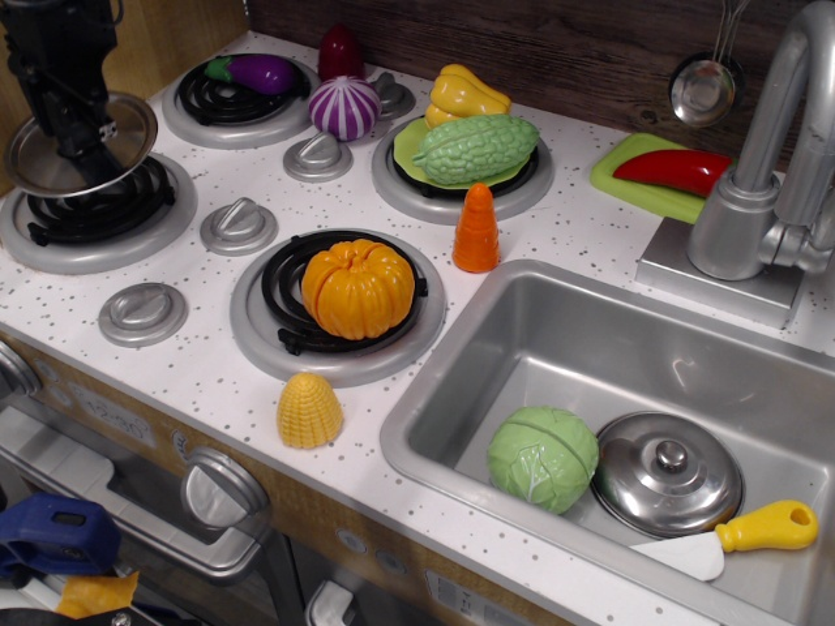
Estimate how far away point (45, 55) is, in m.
0.432
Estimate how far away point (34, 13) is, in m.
0.412
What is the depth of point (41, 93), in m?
0.478
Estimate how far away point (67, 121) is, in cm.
45.6
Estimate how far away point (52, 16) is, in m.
0.420
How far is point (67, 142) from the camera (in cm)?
47.2
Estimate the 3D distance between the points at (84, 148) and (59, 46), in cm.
7.1
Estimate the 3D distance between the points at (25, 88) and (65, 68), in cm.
4.6
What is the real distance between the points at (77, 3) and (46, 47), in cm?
2.9
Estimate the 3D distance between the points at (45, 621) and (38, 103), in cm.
33.5
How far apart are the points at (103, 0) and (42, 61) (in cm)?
4.8
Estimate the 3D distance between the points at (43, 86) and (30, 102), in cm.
1.3
